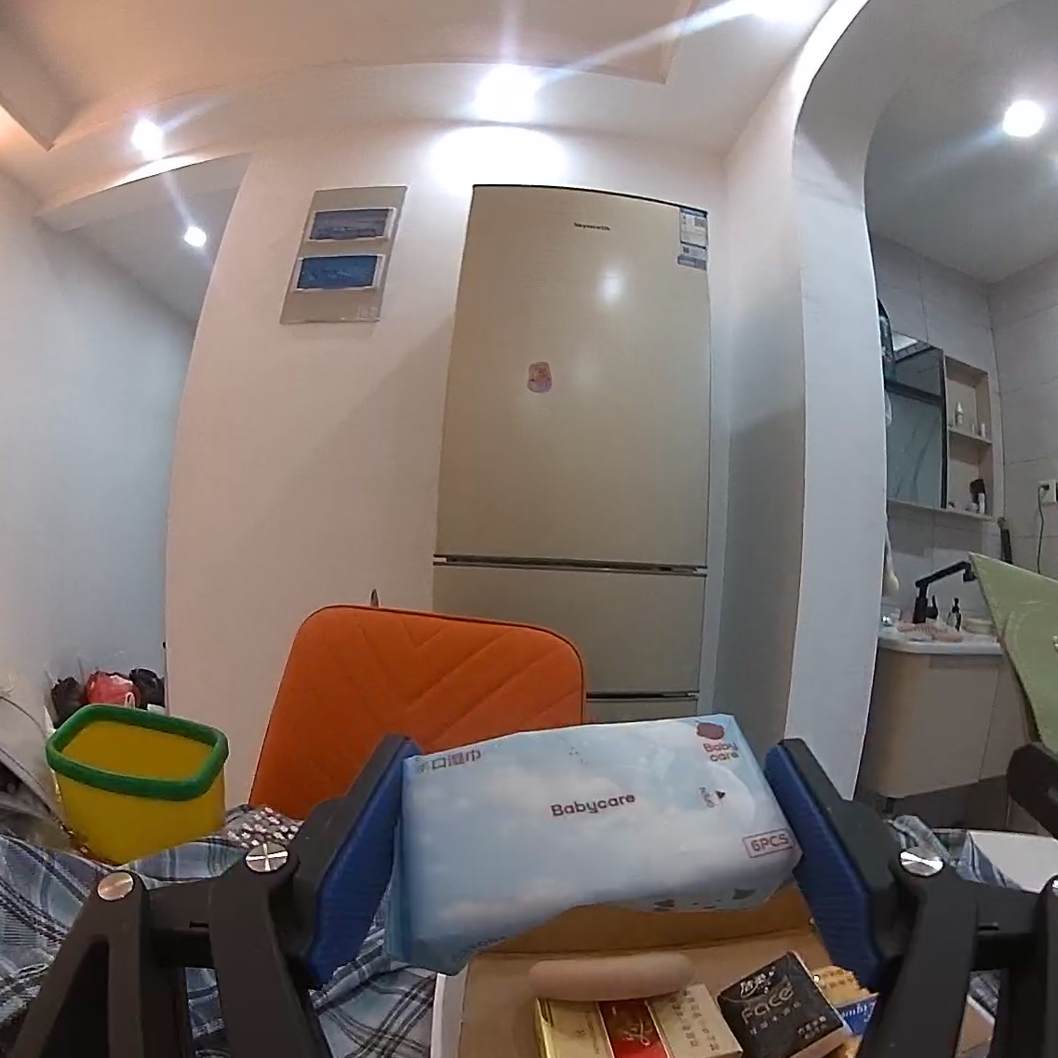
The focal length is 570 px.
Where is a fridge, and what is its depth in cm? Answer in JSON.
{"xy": [581, 436], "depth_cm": 106.0}
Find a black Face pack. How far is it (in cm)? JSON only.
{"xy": [782, 1014], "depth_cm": 20.9}
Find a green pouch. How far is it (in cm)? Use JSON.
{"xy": [1047, 661], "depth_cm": 14.8}
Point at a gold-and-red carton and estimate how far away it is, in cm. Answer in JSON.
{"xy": [637, 1041], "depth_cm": 20.1}
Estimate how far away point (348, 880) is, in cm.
7.2
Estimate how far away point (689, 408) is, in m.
1.093
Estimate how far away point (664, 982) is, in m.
0.225
